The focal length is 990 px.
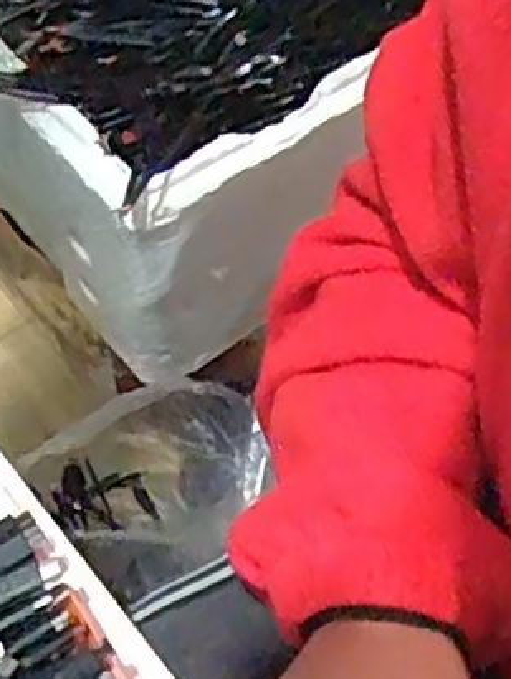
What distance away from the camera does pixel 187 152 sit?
1.916 feet

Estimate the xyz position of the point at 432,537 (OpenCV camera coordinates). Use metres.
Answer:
(0.061, 0.069, 0.343)

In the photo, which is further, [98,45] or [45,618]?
[98,45]

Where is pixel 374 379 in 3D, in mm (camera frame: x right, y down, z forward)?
(47, 16, 393)

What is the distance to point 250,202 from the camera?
24.46 inches

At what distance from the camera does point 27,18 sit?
66.3cm

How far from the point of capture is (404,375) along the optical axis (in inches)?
15.25

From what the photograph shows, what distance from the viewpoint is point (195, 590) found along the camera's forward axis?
444 mm

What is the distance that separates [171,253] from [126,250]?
1.09 inches

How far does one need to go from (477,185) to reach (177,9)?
0.403m

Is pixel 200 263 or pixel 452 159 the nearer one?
pixel 452 159

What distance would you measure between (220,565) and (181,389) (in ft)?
0.978

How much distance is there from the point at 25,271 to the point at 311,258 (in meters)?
0.672

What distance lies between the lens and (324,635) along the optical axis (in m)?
0.346

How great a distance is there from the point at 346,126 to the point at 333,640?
0.372m

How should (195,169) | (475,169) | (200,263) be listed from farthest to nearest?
(200,263), (195,169), (475,169)

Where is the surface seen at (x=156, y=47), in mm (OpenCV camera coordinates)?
(-65, -193, 651)

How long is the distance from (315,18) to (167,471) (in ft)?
1.255

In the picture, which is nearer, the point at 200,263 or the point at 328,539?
the point at 328,539

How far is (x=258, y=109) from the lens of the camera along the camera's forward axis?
64.5 centimetres

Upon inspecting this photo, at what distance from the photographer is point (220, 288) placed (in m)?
0.681

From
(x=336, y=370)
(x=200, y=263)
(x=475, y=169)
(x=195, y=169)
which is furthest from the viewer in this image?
(x=200, y=263)

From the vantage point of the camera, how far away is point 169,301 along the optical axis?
2.143 feet
